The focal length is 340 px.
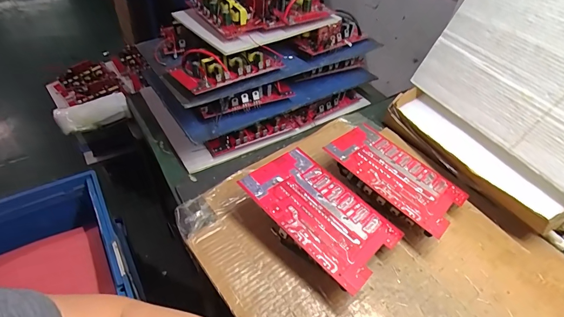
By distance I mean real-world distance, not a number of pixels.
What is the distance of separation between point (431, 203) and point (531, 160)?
157 millimetres

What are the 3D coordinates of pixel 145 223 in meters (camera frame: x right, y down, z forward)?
(-0.491, 0.234, 1.235)

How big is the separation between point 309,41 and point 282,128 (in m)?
0.193

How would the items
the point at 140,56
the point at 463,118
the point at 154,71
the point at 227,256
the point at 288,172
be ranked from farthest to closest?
the point at 140,56 > the point at 154,71 > the point at 463,118 > the point at 288,172 > the point at 227,256

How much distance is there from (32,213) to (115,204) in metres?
0.551

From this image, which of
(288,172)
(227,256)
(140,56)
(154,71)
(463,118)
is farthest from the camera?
(140,56)

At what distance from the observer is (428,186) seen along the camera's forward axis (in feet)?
1.681

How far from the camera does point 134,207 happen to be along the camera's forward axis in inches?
48.87

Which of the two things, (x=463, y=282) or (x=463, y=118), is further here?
(x=463, y=118)

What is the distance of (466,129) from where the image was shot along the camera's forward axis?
571 millimetres

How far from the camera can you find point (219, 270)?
42.8cm

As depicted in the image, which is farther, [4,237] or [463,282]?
[4,237]

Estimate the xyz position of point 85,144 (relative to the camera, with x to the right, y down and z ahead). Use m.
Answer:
(-0.675, -0.047, 1.177)

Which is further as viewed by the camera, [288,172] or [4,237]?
[4,237]

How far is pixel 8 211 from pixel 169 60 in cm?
44.9

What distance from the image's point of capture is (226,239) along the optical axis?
45.7 cm

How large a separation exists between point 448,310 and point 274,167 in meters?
0.281

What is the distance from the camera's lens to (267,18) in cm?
64.7

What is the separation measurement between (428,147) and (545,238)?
205 millimetres

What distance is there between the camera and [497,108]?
531 mm

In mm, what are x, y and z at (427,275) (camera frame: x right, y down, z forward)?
(190, 153, 450)

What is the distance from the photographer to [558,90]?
0.470 meters

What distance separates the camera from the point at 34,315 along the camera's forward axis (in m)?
0.227
